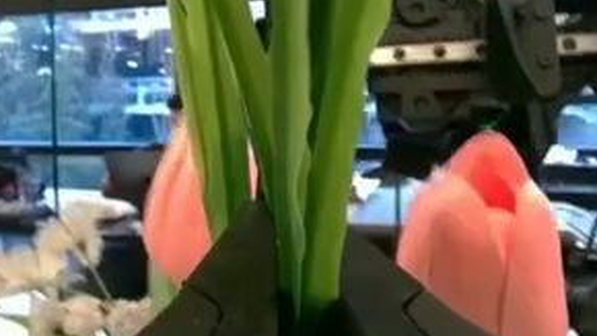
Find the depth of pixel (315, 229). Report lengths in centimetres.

It's roughly 8.7cm from the lens.

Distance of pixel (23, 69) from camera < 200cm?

no

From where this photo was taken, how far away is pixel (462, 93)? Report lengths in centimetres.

The depth is 35.5cm.

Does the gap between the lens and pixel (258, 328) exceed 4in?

no

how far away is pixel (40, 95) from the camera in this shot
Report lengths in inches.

Pixel (40, 95) sits about 140.5in away.

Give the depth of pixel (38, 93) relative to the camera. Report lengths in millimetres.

It's about 3571mm away.

